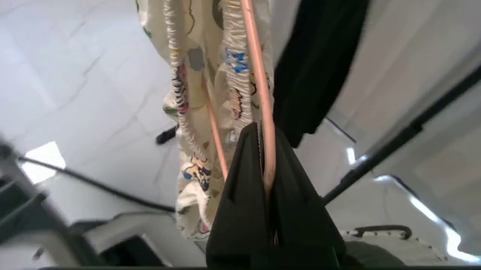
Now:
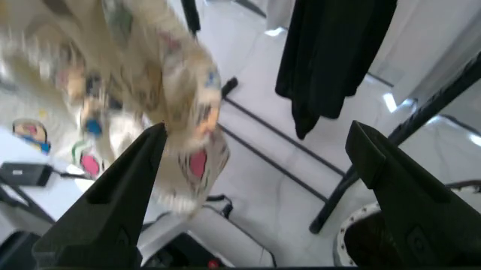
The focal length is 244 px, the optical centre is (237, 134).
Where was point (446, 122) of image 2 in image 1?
[394, 182]
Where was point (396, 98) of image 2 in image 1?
[356, 153]
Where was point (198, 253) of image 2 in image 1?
[148, 258]
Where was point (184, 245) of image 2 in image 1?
[136, 248]
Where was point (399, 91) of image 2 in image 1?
[359, 147]
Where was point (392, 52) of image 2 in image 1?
[359, 112]
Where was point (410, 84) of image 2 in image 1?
[368, 143]
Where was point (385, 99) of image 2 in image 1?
[348, 152]
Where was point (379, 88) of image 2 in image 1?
[344, 141]
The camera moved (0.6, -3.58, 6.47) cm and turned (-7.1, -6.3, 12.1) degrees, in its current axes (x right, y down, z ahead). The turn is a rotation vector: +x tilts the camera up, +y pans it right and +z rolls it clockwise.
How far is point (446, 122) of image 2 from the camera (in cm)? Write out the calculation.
Same point in image 1: (394, 182)
Lens distortion: small
Corrected for the turn = (394, 182) rotated by (7.1, 6.3, -12.1) degrees = (437, 115)
Shift in x = 437 − 446 = -9 px, too small to triangulate
Depth by eye ≈ 112.6 cm
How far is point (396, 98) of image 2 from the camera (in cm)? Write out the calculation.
Same point in image 1: (356, 153)
Lens distortion: small
Corrected for the turn = (356, 153) rotated by (7.1, 6.3, -12.1) degrees = (390, 93)
Shift in x = 390 − 396 = -6 px, too small to triangulate
Depth by eye ≈ 119.2 cm
